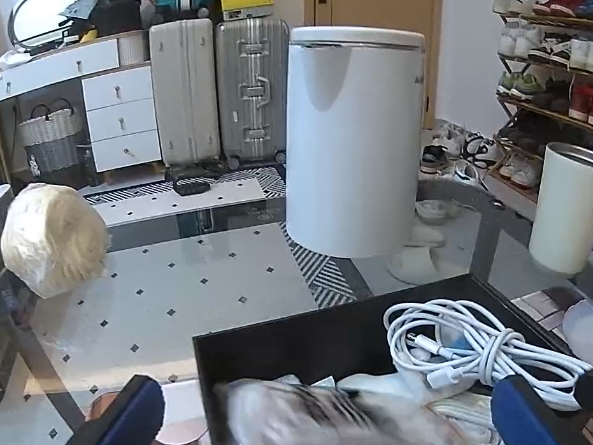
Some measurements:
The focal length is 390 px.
Question: If this photo were printed on thin paper and viewed from the printed side, on which side would the white plush toy be: right or left?
Answer: left

Question: Which side edge of the image, right or left, would the white plush toy reach first if pushed sideways along the shortest route out?
Answer: left

